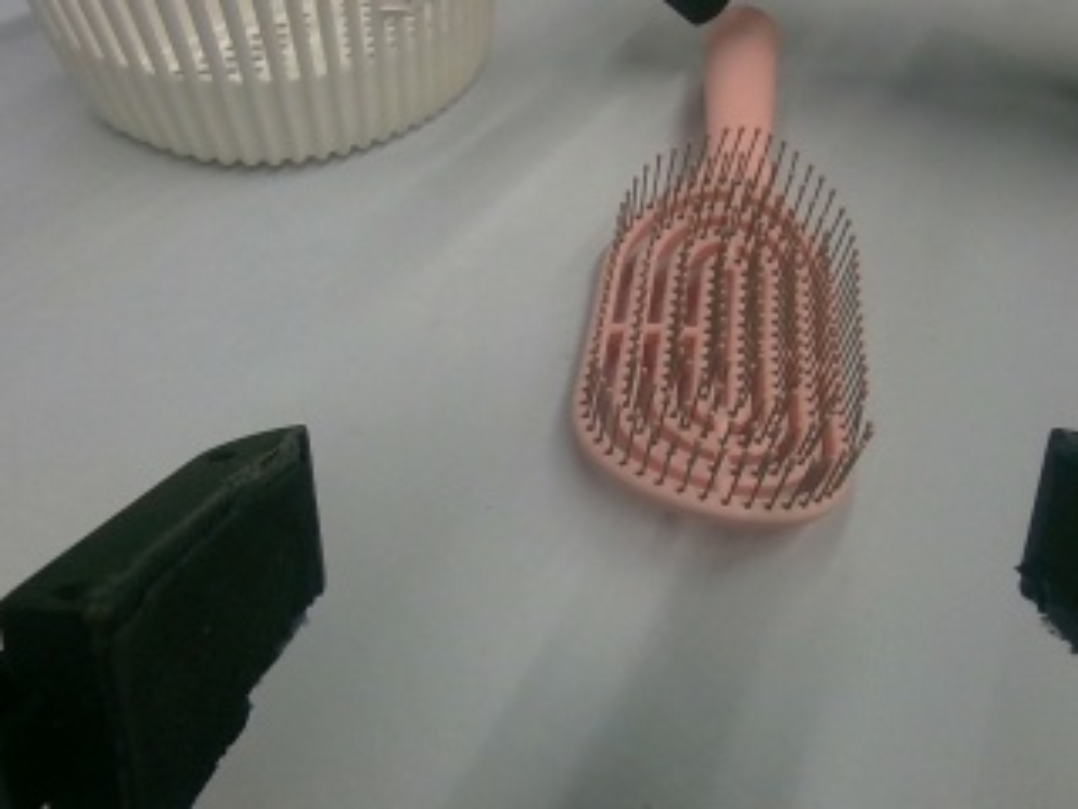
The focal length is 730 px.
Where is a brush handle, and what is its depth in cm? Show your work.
Location: (742, 38)
Opposite edges: (705, 74), (773, 74)
Apparent size = 773 − 705 = 68 px
Physical size ≈ 2.4 cm
Depth = focal length × physical size / apparent size = 730 × 2.4 / 68 = 25.8 cm
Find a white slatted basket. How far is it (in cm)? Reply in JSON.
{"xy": [250, 82], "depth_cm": 20.7}
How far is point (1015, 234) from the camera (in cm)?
26.8
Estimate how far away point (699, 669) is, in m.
0.156
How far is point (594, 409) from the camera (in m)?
0.183
